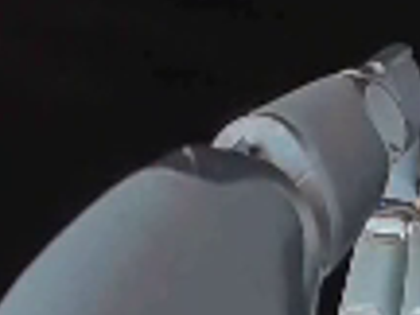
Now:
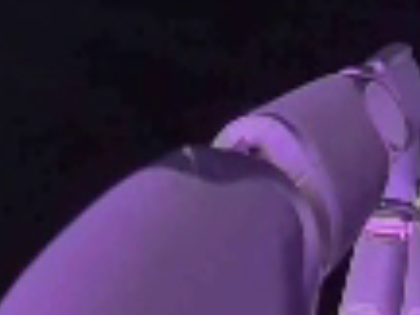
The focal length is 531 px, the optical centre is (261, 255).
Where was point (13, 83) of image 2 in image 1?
[21, 77]
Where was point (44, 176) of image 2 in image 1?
[51, 170]
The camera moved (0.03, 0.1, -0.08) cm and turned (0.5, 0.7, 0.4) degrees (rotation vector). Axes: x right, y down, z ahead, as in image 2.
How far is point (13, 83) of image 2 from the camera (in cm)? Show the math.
In image 1: (21, 77)
Lens distortion: too large to triangulate
Depth ≈ 75.6 cm
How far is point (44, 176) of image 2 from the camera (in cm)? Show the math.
In image 1: (51, 170)
Lens distortion: too large to triangulate
Depth ≈ 69.8 cm
